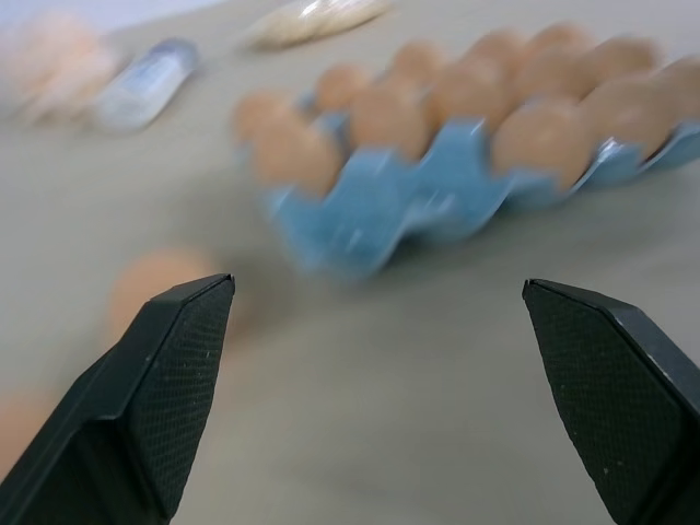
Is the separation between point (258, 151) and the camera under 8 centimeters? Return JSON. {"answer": false}
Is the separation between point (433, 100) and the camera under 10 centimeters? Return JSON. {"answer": false}
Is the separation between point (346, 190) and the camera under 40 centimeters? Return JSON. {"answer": true}
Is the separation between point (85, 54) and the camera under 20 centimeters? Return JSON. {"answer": false}
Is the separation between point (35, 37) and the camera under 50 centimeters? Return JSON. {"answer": true}
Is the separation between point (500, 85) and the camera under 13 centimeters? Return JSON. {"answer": false}
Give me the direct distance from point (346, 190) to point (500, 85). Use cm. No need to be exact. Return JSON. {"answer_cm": 9}
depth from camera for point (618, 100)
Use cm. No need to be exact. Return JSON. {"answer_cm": 19}
